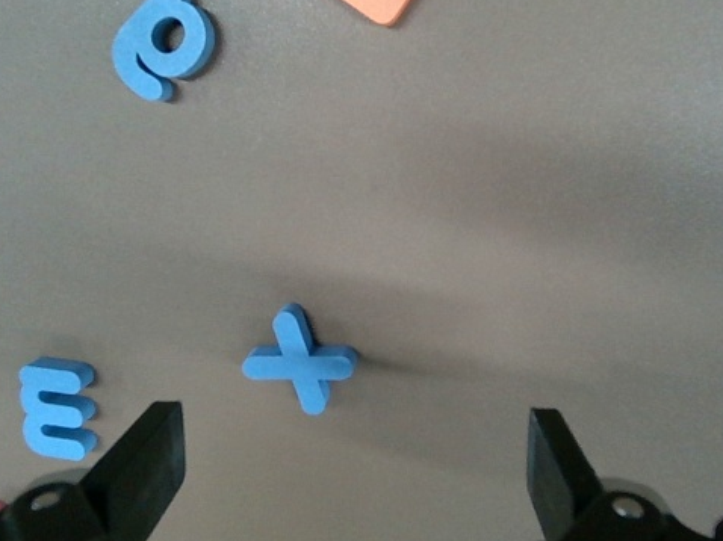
From the fingertips, the distance to the blue looped letter at pixel 144,64 comes to 13 cm.
